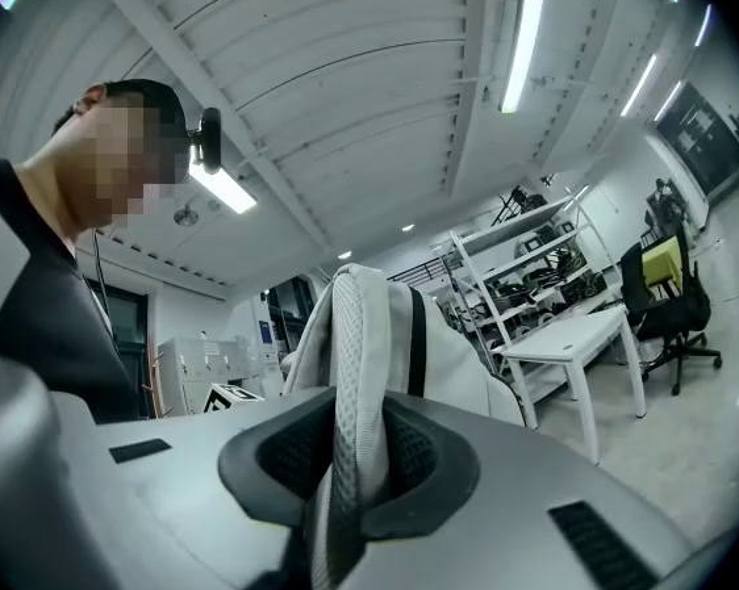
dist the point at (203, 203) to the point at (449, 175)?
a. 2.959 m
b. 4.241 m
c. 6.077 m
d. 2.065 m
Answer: a.
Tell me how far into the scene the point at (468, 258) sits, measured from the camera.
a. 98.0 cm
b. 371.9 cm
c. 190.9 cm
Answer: c.
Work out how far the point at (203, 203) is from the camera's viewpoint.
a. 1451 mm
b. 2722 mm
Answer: a.
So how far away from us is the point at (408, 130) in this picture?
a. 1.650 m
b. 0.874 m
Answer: a.
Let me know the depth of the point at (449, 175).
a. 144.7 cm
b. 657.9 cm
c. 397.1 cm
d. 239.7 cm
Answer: d.
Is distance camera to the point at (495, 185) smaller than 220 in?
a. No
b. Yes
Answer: b.
